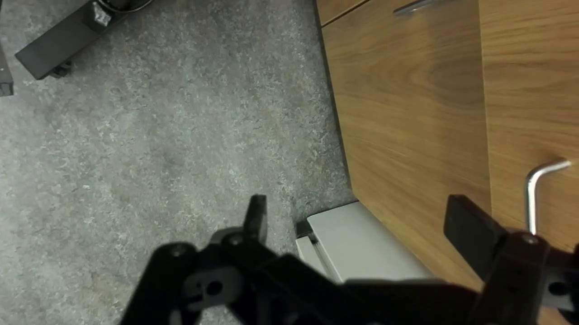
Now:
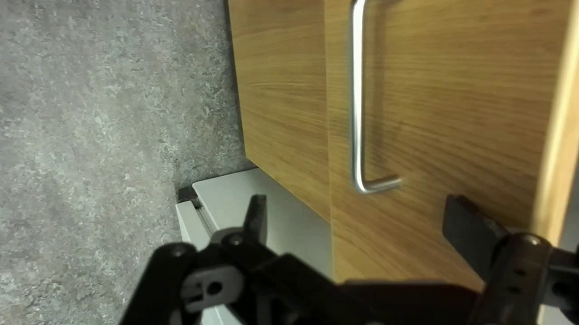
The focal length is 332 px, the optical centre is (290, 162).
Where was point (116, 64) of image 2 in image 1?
[242, 126]
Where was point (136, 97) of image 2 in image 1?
[258, 150]
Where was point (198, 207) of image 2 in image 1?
[314, 242]
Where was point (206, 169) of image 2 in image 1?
[318, 203]
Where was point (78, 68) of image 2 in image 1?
[215, 134]
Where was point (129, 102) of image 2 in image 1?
[253, 154]
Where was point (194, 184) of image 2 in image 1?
[309, 218]
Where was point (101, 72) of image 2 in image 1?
[231, 135]
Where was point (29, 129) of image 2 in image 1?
[185, 184]
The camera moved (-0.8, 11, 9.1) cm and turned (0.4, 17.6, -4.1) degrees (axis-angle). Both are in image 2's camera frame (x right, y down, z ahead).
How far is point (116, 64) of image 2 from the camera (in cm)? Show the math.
Same point in image 1: (242, 126)
Lens distortion: small
Without the rotation = (242, 126) rotated by (-0.4, -17.6, 4.1) degrees = (133, 117)
Disparity in y = 117 − 64 = 53 px
Pixels from centre = 117 − 162 = -45 px
Depth = (focal length × move down − pixels from centre × move ahead) ÷ disparity = (332 × 11 − (-45) × 9.1) ÷ 53 = (3652 − (-409.5)) ÷ 53 = 4061.5 ÷ 53 = 76.6 cm
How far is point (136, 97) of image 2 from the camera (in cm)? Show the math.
Same point in image 1: (258, 150)
Lens distortion: small
Without the rotation = (258, 150) rotated by (-0.4, -17.6, 4.1) degrees = (149, 145)
Disparity in y = 145 − 97 = 48 px
Pixels from centre = 145 − 162 = -17 px
Depth = (focal length × move down − pixels from centre × move ahead) ÷ disparity = (332 × 11 − (-17) × 9.1) ÷ 48 = (3652 − (-154.7)) ÷ 48 = 3806.7 ÷ 48 = 79.3 cm
